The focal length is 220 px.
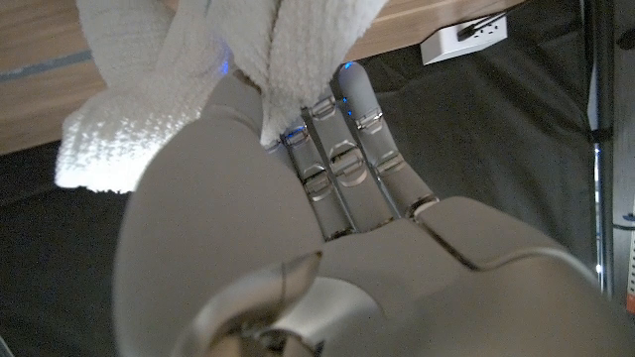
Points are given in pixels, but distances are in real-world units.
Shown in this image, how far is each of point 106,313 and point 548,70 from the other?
120.7 cm

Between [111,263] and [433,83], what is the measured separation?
90.3cm

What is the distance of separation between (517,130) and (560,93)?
0.105 metres

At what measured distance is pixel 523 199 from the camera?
53.2 centimetres

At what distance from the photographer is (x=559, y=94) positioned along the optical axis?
1.655ft

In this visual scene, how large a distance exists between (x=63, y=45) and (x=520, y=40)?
81.6 cm

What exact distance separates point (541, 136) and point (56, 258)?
119.3 centimetres

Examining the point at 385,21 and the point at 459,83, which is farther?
the point at 459,83

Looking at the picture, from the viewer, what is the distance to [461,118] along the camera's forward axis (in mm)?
550

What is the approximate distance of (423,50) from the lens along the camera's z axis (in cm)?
55.7

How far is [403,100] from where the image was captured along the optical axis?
22.37 inches

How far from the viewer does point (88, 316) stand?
1.862ft

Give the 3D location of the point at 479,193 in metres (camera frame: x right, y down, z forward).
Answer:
(0.411, 0.021, 0.543)

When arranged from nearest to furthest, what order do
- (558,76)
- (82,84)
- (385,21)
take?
(82,84) < (385,21) < (558,76)

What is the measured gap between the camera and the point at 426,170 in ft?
1.812

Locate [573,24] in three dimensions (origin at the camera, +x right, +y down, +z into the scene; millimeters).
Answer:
(572, -323, 484)

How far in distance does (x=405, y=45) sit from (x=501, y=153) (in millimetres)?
340

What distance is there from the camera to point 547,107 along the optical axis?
0.511 metres

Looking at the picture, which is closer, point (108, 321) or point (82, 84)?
point (82, 84)

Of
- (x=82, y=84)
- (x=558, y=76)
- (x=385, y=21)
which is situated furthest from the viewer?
(x=558, y=76)

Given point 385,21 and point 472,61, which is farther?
point 472,61

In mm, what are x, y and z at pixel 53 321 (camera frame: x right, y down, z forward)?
(-667, 325, 568)

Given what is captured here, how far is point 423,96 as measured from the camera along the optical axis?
564 mm
